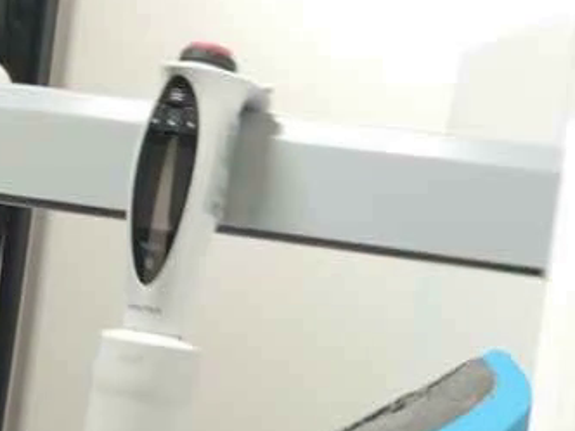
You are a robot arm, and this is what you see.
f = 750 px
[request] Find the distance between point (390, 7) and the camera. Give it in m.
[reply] 1.091 metres
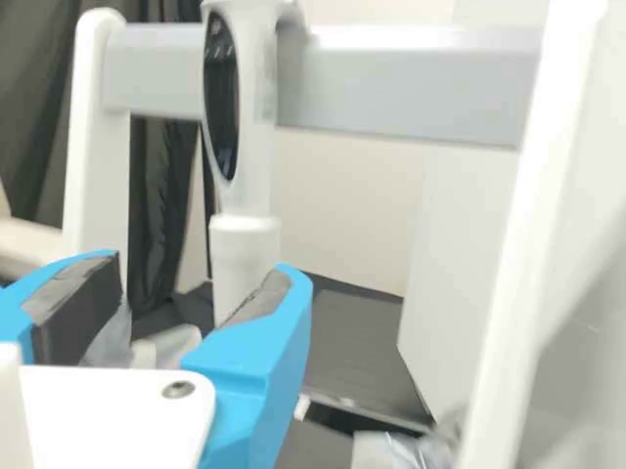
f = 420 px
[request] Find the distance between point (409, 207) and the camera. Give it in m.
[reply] 1.027 metres
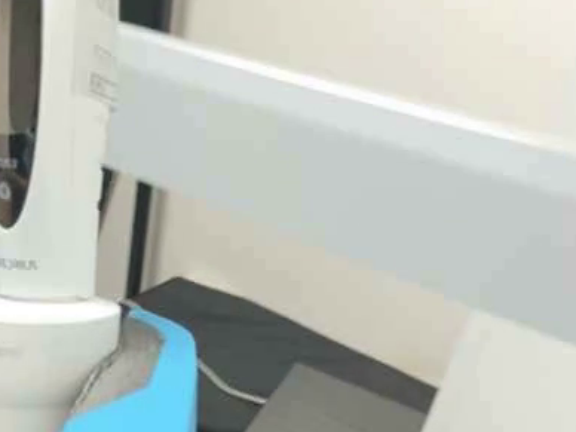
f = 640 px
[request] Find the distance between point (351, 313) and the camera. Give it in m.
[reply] 1.130 metres
